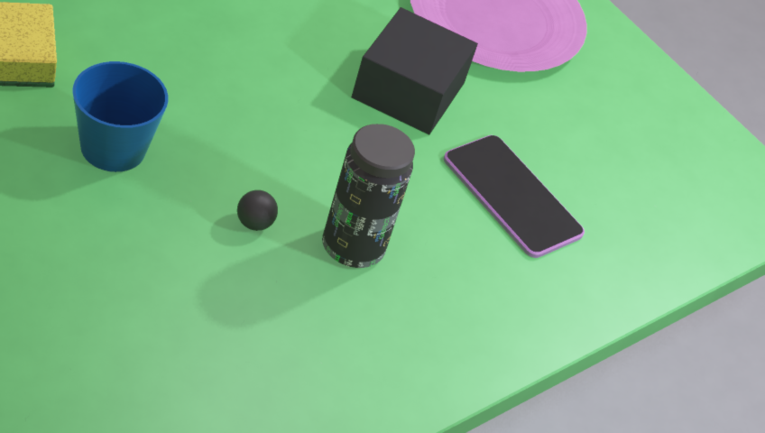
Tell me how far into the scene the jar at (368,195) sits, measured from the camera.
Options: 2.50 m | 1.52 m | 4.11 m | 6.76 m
1.52 m
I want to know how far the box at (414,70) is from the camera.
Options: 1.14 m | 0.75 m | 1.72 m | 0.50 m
1.72 m
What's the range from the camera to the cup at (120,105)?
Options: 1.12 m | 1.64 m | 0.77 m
1.64 m
